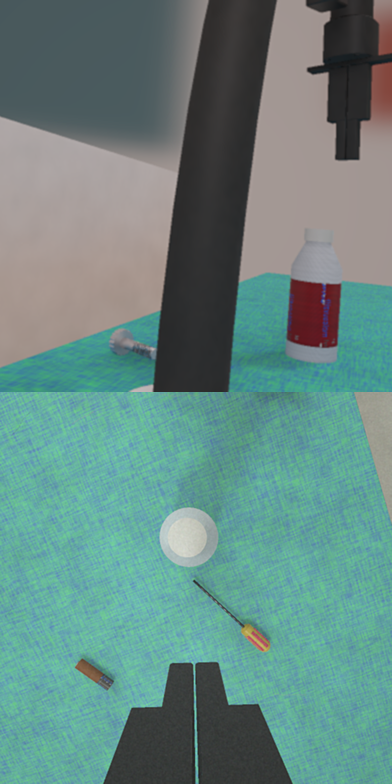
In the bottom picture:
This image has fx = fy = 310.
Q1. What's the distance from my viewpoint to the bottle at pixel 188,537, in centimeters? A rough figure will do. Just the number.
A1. 24

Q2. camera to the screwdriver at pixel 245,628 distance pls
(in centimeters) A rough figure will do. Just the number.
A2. 37

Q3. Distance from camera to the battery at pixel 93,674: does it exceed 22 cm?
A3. Yes.

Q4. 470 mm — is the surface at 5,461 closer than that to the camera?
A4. Yes.

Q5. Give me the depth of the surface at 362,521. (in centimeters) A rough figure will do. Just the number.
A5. 36

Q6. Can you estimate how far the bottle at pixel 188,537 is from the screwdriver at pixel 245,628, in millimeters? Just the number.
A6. 174

